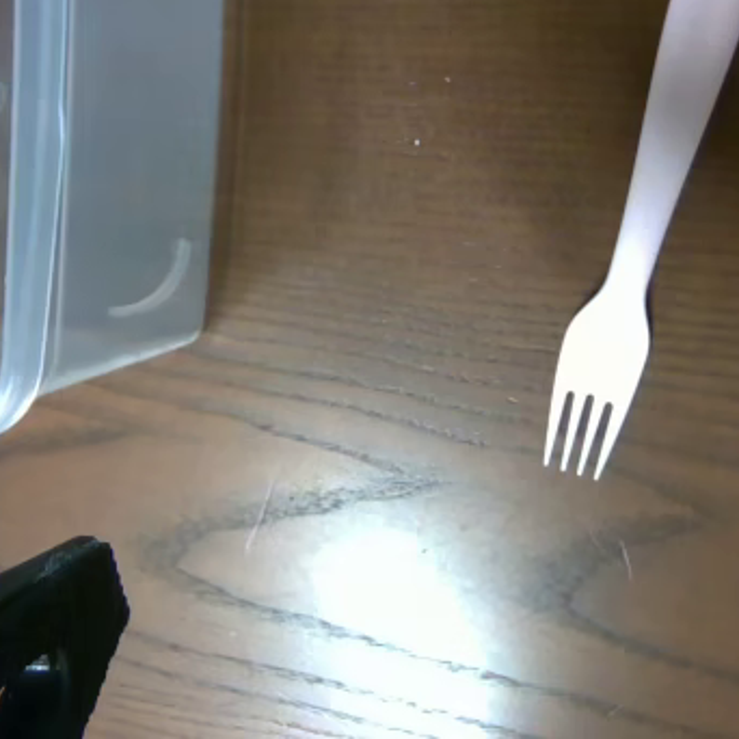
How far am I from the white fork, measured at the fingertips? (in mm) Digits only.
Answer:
136
